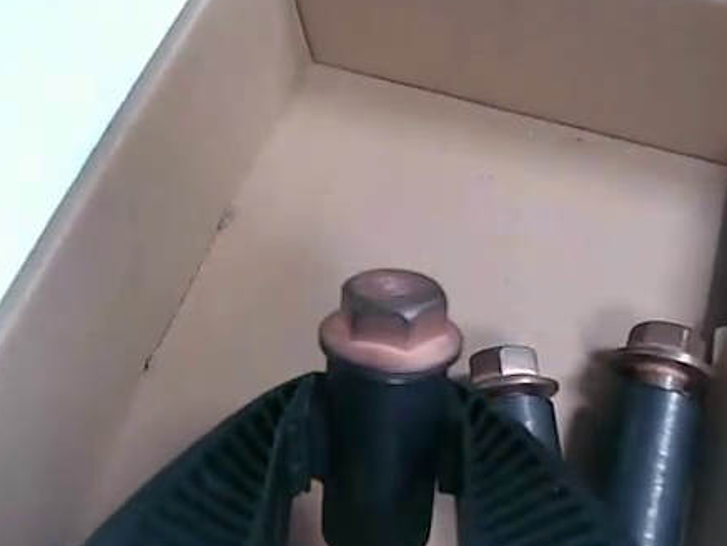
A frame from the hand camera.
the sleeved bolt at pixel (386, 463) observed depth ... 0.12 m
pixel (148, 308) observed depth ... 0.18 m
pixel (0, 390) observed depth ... 0.14 m
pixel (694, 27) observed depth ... 0.17 m
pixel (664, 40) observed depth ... 0.17 m
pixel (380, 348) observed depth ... 0.11 m
